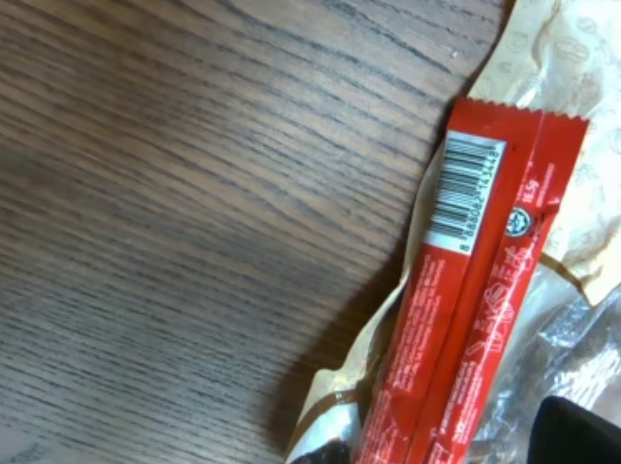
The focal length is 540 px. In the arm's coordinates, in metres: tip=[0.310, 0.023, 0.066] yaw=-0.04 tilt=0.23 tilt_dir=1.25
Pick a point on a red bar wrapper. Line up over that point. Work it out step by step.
Red bar wrapper: pixel (495, 133)
Where the gripper would land: (218, 287)
Offset right in the picture ~ 0.075 m
Offset up in the picture ~ 0.049 m
Picture right, in the arm's axes = (cos(yaw), sin(yaw)) = (cos(-0.04), sin(-0.04)) = (0.999, -0.040)
Picture up, in the arm's axes = (-sin(yaw), cos(yaw)) = (0.040, 0.999)
Move = offset right * picture right + offset up * picture up = 0.075 * (0.999, -0.040) + 0.049 * (0.040, 0.999) = (0.077, 0.046) m
Target = tip + move = (0.310, 0.023) + (0.077, 0.046) = (0.387, 0.069) m
Distance to move = sqrt(0.077**2 + 0.046**2) = 0.090 m
Lined up before the move (within 0.02 m)? 0.090 >= 0.02, so no
